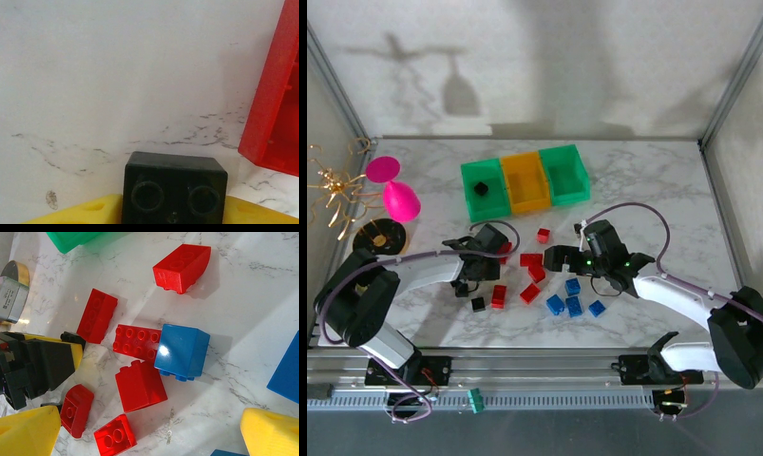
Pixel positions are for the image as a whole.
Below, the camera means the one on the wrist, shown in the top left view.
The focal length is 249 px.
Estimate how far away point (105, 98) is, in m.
0.091
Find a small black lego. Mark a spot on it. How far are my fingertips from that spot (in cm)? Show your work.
Where the fingertips would meet: pixel (170, 207), depth ≈ 9.5 cm
Small black lego: pixel (174, 207), depth ≈ 8.0 cm
Ahead = object depth - fingertip depth = 8.0 - 9.5 = -1.5 cm
Right of the fingertips ≈ 0.1 cm
Down from the fingertips ≈ -0.5 cm
Straight-line distance = sqrt(ahead^2 + right^2 + down^2) = sqrt((-1.5)^2 + 0.1^2 + (-0.5)^2) = 1.6 cm
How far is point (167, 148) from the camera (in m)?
0.093
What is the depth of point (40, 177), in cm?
9.4
